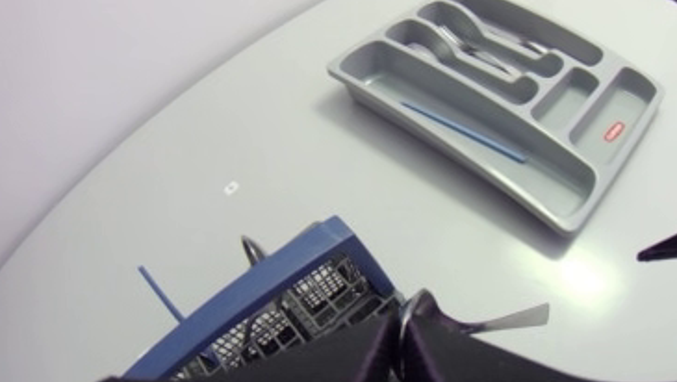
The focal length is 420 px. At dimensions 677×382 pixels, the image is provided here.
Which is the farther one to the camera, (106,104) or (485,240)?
(106,104)

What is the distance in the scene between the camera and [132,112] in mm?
656

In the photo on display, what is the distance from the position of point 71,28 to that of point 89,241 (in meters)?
0.317

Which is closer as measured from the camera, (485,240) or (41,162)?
(485,240)

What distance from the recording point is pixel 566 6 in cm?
60.1

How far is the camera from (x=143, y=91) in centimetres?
65.1

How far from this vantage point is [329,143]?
52.8 cm

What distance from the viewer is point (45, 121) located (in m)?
0.550

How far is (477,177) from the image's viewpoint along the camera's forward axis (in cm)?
44.7

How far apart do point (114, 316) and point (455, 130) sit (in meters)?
0.485

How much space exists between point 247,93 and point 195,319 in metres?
0.502

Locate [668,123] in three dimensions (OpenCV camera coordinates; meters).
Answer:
(0.428, -0.097, 0.423)

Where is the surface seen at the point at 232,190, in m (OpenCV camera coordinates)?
(-0.135, -0.002, 0.524)

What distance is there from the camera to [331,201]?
476 mm

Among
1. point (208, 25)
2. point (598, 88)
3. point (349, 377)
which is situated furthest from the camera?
point (208, 25)

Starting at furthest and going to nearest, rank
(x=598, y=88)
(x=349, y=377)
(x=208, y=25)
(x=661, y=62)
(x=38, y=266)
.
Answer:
(x=208, y=25) → (x=38, y=266) → (x=661, y=62) → (x=598, y=88) → (x=349, y=377)

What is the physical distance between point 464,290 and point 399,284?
63mm

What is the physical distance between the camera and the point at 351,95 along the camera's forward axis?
561 millimetres

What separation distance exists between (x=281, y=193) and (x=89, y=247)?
1.025 feet

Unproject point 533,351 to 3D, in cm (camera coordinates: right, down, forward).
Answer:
(17.1, 14.4, 32.7)

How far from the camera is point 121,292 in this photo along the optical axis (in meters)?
0.480

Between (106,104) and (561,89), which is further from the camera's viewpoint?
(106,104)

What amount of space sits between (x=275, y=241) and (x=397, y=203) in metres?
0.142
